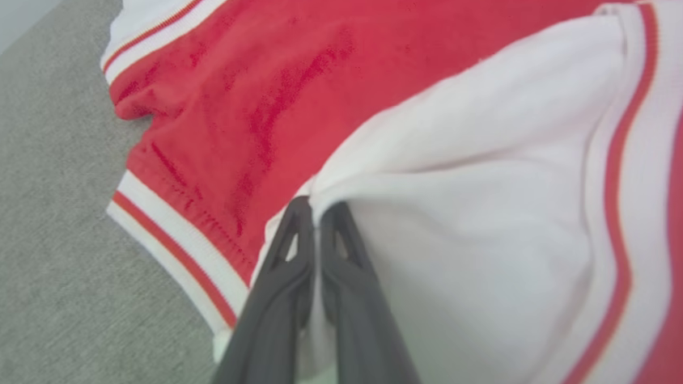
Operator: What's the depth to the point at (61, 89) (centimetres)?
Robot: Roughly 19.7 cm from the viewpoint.
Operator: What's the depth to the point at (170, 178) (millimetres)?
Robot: The point at (170, 178) sits about 141 mm away.
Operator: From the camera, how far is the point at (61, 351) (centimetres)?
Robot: Depth: 13.9 cm.
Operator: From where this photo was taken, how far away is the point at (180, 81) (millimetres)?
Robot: Somewhere near 159 mm.
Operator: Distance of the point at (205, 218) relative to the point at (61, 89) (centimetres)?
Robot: 13.0 cm
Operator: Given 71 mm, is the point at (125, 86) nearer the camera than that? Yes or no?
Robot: no
